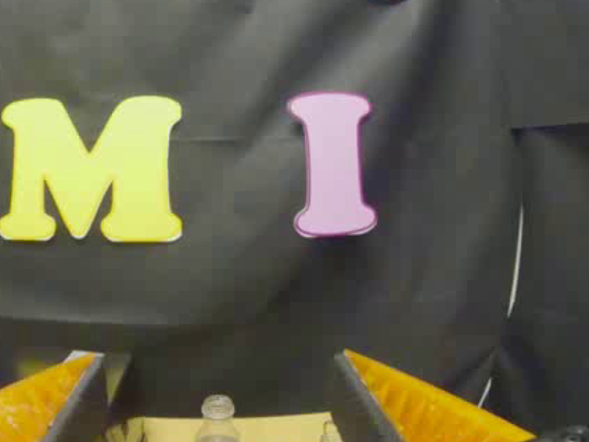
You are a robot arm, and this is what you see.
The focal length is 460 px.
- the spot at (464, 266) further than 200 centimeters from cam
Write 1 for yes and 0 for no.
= 0
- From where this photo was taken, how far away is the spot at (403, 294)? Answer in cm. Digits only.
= 87.5
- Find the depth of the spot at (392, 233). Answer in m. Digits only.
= 0.863
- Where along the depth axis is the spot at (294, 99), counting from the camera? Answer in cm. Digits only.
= 80.4
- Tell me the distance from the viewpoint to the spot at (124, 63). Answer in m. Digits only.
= 0.729
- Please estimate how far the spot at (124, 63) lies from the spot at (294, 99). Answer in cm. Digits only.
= 33.1
